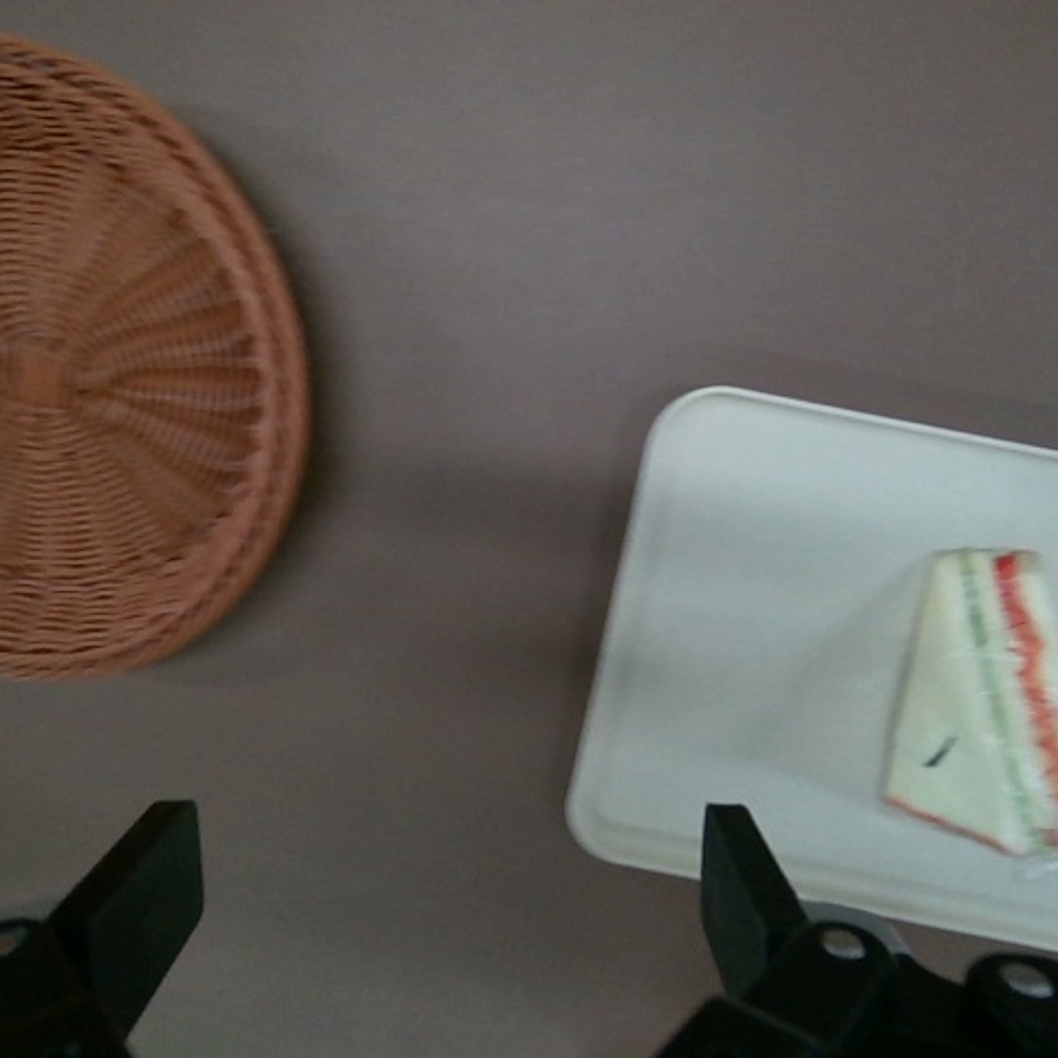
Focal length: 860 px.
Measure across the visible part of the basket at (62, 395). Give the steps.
Actual span ≈ 28.2 cm
Edge pixels: (59, 54), (59, 677)
Span in pixels = 677 - 54 = 623 px
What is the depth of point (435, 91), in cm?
39.8
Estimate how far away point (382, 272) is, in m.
0.418
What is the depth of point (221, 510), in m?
0.435
